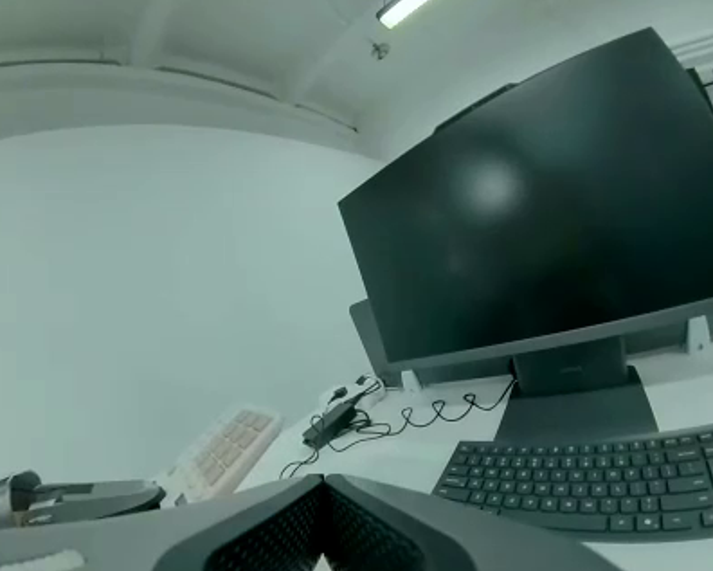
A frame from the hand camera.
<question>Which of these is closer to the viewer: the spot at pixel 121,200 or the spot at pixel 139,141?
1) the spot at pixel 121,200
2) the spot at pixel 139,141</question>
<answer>1) the spot at pixel 121,200</answer>
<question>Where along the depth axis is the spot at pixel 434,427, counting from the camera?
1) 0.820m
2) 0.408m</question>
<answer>2) 0.408m</answer>
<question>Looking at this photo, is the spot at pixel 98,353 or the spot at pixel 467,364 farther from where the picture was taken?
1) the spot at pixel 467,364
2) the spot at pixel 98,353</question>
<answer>2) the spot at pixel 98,353</answer>
